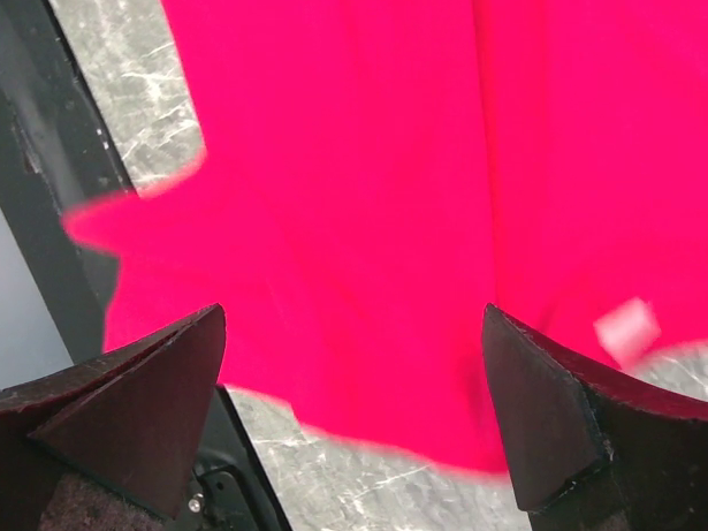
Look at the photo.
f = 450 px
Is the spot at pixel (680, 325) less than 10 centimeters from the camera? (yes/no)
No
What depth would a depth sensor at the camera report for the spot at pixel (344, 149)? (in centimeters)
26.5 centimeters
What is the depth value of the spot at pixel (541, 503)? (in centimeters)
9.6 centimeters
Let me know the depth of the spot at pixel (432, 462). (in centimeters)
28.6 centimeters
How far into the scene is the spot at pixel (48, 19), counting from the camera? (in centimeters)
32.9 centimeters
Depth to the spot at pixel (442, 230), please. (in centimeters)
25.3 centimeters
Distance of the spot at pixel (465, 410) from the lens? (in centimeters)
26.7 centimeters
